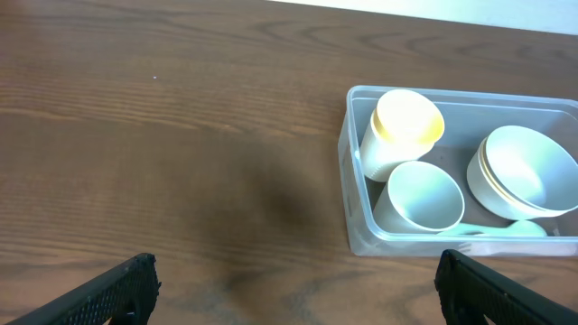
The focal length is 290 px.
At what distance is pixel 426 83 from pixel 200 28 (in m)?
0.418

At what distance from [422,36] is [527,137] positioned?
0.310 metres

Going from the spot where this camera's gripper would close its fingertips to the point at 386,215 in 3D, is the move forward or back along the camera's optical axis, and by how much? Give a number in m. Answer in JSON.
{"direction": "forward", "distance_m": 0.199}

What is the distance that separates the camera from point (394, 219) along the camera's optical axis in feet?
0.932

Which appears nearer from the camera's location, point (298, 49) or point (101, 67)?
point (101, 67)

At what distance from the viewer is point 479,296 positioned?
75 mm

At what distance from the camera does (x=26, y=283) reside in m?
0.289

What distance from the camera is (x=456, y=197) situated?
0.954 feet

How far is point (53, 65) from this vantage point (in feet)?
1.470

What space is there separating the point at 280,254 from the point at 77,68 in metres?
0.422

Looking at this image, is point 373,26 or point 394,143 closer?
point 394,143

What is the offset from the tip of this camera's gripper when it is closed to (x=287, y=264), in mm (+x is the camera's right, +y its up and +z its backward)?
(-4, -78, -230)

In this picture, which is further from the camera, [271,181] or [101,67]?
[101,67]

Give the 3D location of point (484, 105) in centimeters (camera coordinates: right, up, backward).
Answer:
(24.3, 7.3, -36.7)

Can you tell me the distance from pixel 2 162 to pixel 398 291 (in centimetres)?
49.3

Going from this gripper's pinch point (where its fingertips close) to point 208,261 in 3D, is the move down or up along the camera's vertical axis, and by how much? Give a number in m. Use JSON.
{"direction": "down", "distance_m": 0.073}

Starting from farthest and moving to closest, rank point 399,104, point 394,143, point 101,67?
point 101,67 > point 399,104 > point 394,143

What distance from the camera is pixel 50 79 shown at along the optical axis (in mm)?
432

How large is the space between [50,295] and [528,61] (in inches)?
33.06

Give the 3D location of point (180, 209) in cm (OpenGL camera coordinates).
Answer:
(-13.2, -5.5, -34.6)

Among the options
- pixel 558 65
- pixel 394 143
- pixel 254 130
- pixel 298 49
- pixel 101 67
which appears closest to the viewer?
pixel 394 143

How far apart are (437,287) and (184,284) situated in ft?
0.902

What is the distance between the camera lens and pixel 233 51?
19.99 inches

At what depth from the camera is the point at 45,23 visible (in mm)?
497

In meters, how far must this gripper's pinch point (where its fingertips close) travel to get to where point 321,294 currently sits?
0.243

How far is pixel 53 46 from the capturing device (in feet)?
1.541

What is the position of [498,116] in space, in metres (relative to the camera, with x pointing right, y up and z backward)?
(0.272, 0.062, -0.383)
